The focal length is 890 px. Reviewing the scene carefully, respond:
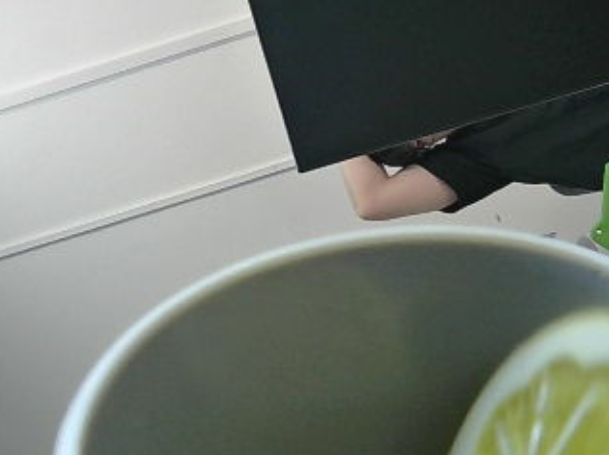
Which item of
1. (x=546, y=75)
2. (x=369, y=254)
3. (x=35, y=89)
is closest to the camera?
(x=369, y=254)

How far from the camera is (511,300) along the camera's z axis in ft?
0.435

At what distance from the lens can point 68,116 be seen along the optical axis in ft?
8.728

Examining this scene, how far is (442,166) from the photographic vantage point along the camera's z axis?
176.3 cm

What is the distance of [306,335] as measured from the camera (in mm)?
139

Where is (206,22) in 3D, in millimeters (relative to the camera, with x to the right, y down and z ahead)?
(-282, -594, 2559)

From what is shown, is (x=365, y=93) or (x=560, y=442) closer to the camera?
(x=560, y=442)

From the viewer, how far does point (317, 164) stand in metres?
0.670

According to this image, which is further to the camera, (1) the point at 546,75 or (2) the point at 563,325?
(1) the point at 546,75

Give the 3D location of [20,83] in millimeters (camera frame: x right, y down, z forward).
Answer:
(-830, -423, 2627)

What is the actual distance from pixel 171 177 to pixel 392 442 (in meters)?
2.611

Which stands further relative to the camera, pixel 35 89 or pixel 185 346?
pixel 35 89

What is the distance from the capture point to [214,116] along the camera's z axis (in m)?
2.654

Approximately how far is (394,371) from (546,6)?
56.9 centimetres

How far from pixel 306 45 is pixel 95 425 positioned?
0.581 m

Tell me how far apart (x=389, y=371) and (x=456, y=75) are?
0.545m

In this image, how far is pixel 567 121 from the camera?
155.4cm

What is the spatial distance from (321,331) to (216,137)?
2.564m

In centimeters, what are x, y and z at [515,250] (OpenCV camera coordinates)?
(3.1, 0.3, 12.9)

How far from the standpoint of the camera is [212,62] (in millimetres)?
2600

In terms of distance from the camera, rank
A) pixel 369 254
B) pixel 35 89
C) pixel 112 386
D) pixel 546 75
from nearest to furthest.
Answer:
pixel 112 386 → pixel 369 254 → pixel 546 75 → pixel 35 89

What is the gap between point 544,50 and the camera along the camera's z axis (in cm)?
65.6

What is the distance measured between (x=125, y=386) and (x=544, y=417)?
57 millimetres
